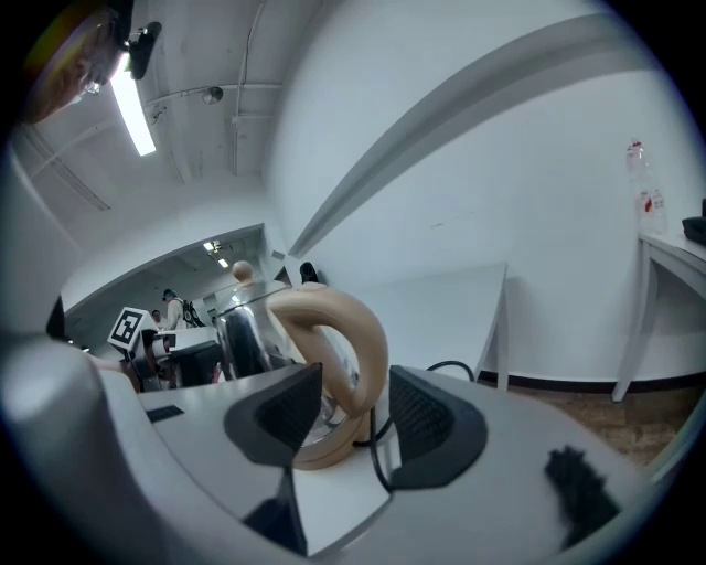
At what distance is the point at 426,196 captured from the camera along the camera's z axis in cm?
75.0

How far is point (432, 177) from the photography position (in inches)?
26.73

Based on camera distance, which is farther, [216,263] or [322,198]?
[216,263]

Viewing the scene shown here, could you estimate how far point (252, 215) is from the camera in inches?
91.00

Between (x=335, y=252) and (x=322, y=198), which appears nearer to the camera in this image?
(x=322, y=198)

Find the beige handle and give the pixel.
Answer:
(344, 332)

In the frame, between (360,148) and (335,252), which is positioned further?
(335,252)

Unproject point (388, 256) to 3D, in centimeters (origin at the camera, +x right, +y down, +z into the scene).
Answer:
(23.4, -17.5, 111.6)

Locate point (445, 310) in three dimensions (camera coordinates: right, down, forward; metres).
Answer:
(0.236, 0.074, 0.401)

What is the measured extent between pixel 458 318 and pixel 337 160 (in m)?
1.107

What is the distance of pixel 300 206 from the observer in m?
1.568

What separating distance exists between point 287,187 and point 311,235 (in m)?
0.631

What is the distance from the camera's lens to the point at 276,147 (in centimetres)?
156.9

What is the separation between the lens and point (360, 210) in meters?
1.154

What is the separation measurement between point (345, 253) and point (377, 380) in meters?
1.433

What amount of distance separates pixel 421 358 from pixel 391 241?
89.1 cm

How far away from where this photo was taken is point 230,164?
2062 millimetres

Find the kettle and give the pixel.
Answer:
[245,332]

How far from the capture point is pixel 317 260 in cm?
206.6
